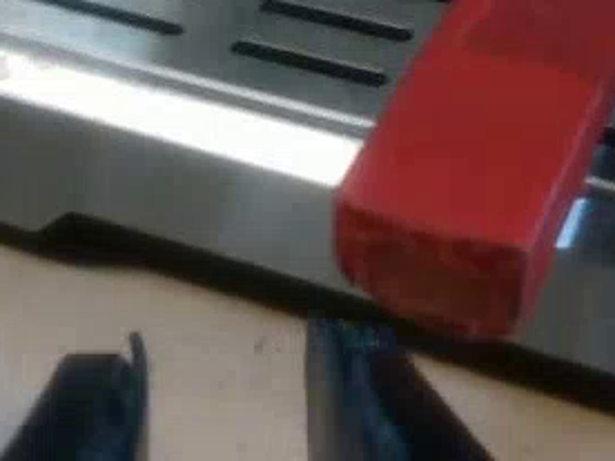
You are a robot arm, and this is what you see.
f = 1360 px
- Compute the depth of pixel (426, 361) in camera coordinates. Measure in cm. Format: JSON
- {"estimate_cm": 31}
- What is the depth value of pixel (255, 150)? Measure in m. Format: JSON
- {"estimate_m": 0.28}
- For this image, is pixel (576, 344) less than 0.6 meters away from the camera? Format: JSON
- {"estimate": true}
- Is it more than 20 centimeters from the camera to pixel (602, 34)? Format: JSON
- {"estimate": false}
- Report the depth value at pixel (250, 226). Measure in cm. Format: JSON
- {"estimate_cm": 29}
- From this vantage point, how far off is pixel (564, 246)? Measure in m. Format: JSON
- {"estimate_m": 0.27}
